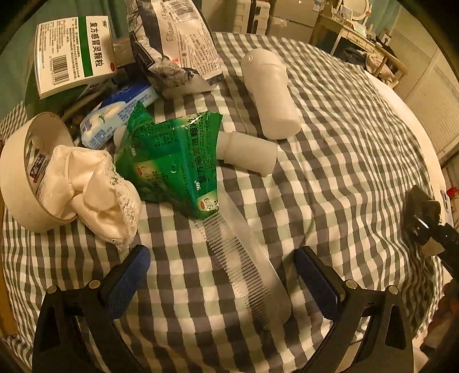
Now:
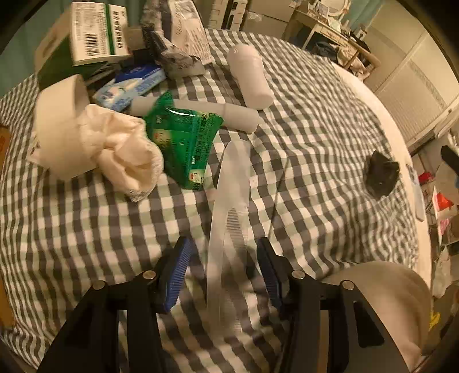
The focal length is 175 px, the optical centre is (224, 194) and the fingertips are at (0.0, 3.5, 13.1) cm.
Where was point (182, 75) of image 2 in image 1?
[181, 93]
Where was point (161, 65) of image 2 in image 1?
[153, 82]
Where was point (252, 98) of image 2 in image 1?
[271, 123]
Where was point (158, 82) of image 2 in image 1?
[148, 104]
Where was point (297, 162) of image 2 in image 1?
[325, 224]
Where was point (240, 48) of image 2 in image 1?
[256, 55]
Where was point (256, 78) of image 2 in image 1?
[277, 95]
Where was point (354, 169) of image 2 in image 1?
[392, 213]
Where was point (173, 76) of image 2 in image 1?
[170, 95]
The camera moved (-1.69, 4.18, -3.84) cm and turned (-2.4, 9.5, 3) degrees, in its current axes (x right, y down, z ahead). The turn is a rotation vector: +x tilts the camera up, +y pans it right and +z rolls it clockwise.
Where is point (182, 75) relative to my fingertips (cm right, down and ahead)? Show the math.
Same point in image 1: (181, 93)
Lens distortion: large, but it mostly cancels out here
Without the rotation = (181, 93) rotated by (2.4, -9.5, -3) degrees = (141, 80)
Shift in x = 141 - 182 = -41 px
Pixels from centre = 141 - 224 = -83 px
Depth = (focal length * move right - pixels from centre * move ahead) / shift = (175 * (-1.69) - (-83) * (-3.84)) / (-41) = (-295.75 - 318.72) / (-41) = -614.47 / (-41) = 15.0 cm
Right of the camera: about -4.4 cm
Down from the camera: about -12.6 cm
Offset = (right, down, depth) - fingertips = (-4.4, -12.6, 15.0) - (0.0, 3.5, 13.1) = (-4.4, -16.1, 1.9) cm
Would the fingertips close on that exact spot? no
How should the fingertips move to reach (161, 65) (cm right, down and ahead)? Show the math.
Same point in image 1: (153, 82)
Lens distortion: large, but it mostly cancels out here
Without the rotation = (153, 82) rotated by (2.4, -9.5, -3) degrees = (107, 65)
Shift in x = 107 - 161 = -54 px
Pixels from centre = 107 - 224 = -117 px
Depth = (focal length * move right - pixels from centre * move ahead) / shift = (175 * (-1.69) - (-117) * (-3.84)) / (-54) = (-295.75 - 449.28) / (-54) = -745.03 / (-54) = 13.8 cm
Right of the camera: about -6.6 cm
Down from the camera: about -13.5 cm
Offset = (right, down, depth) - fingertips = (-6.6, -13.5, 13.8) - (0.0, 3.5, 13.1) = (-6.6, -17.0, 0.7) cm
Would the fingertips close on that exact spot? no
